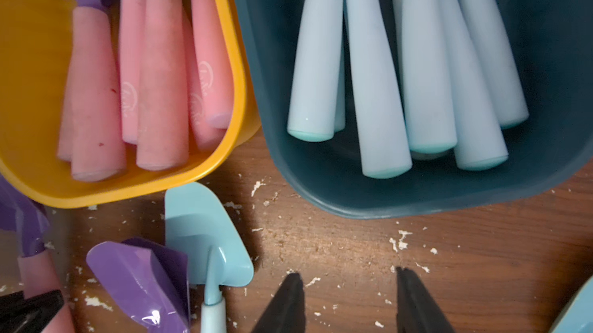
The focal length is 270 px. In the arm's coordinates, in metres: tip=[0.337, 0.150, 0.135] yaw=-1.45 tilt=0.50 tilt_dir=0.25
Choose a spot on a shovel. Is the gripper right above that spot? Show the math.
Shovel: at (202, 234)
Spot straight below the gripper: (345, 208)
Gap right in the picture: about -0.116 m
Gap up in the picture: about -0.022 m
Picture right, in the arm's axes = (cos(yaw), sin(yaw)) = (cos(-1.45), sin(-1.45)) = (0.121, -0.993)
Picture up, in the arm's axes = (-sin(yaw), cos(yaw)) = (0.993, 0.121)
Move = gap right * picture right + gap up * picture up = -0.116 * (0.121, -0.993) + (-0.022) * (0.993, 0.121) = (-0.036, 0.113) m
Target = tip + move = (0.337, 0.150) + (-0.036, 0.113) = (0.301, 0.263) m
Length of the move = sqrt((-0.036)^2 + 0.113^2) = 0.119 m
Lined up (within 0.02 m)? 0.119 >= 0.02, so no
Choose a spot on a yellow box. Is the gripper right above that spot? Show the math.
Yellow box: at (23, 48)
Spot straight below the gripper: (345, 208)
Gap right in the picture: about -0.232 m
Gap up in the picture: about 0.111 m
Picture right, in the arm's axes = (cos(yaw), sin(yaw)) = (cos(-1.45), sin(-1.45)) = (0.121, -0.993)
Picture up, in the arm's axes = (-sin(yaw), cos(yaw)) = (0.993, 0.121)
Move = gap right * picture right + gap up * picture up = -0.232 * (0.121, -0.993) + 0.111 * (0.993, 0.121) = (0.082, 0.244) m
Target = tip + move = (0.337, 0.150) + (0.082, 0.244) = (0.419, 0.394) m
Length of the move = sqrt(0.082^2 + 0.244^2) = 0.257 m
Lined up (within 0.02 m)? 0.257 >= 0.02, so no
